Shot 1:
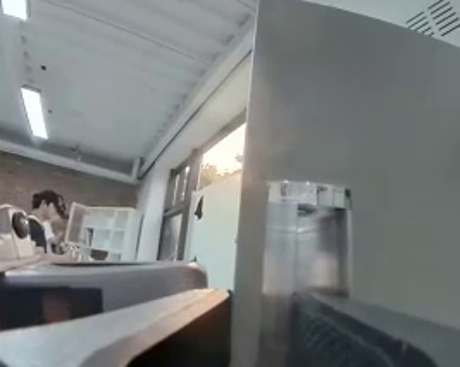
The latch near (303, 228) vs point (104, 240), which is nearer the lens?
the latch near (303, 228)

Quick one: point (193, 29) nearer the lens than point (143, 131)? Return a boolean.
true

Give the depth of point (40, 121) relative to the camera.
2.78 m

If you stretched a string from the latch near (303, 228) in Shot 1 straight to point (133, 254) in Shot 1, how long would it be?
3.99 m

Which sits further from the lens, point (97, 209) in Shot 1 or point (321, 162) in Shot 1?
point (97, 209) in Shot 1

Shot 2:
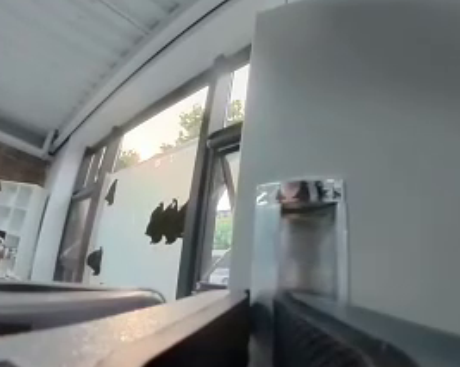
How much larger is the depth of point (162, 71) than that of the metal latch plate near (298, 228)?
1.85 m

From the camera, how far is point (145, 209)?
1.87 m

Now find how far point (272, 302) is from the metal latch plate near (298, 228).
0.04 m

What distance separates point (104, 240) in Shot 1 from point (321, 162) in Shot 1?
4.21 m

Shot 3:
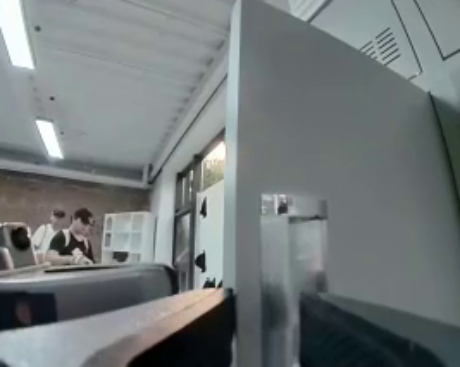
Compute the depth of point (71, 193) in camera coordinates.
4.57 m

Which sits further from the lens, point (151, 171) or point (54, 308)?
point (151, 171)

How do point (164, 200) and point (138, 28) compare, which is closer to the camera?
point (138, 28)

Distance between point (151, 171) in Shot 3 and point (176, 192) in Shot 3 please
0.92 m

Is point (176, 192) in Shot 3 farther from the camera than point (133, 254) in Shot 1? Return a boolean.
true

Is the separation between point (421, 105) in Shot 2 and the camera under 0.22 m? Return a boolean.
true

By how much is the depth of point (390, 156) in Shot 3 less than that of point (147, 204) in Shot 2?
1.71 m

